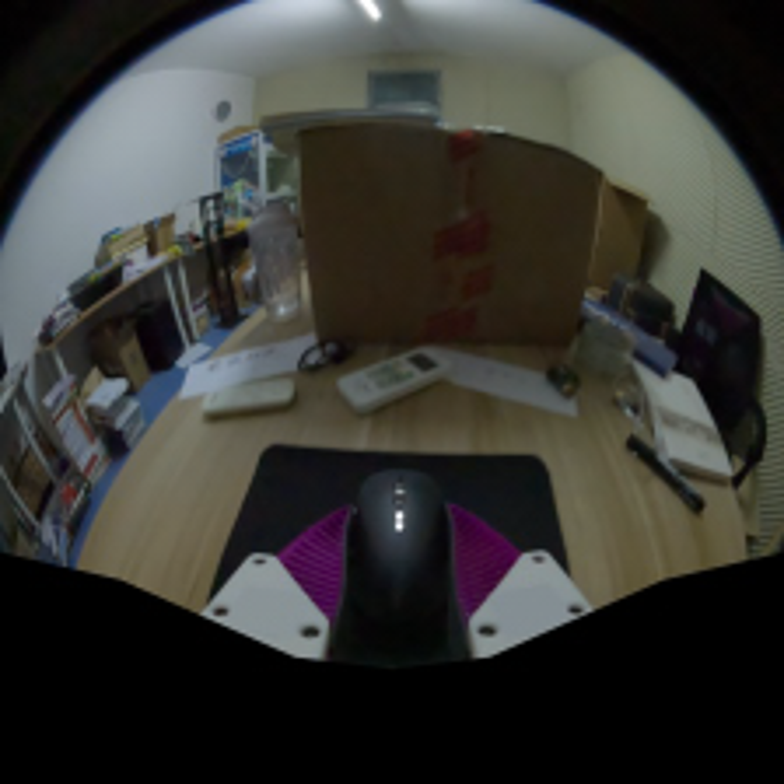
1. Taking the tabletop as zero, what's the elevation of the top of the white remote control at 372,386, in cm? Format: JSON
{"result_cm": 1.9}
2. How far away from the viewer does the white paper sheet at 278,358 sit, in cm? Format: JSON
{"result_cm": 41.2}
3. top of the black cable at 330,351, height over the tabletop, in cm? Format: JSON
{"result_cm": 1.8}
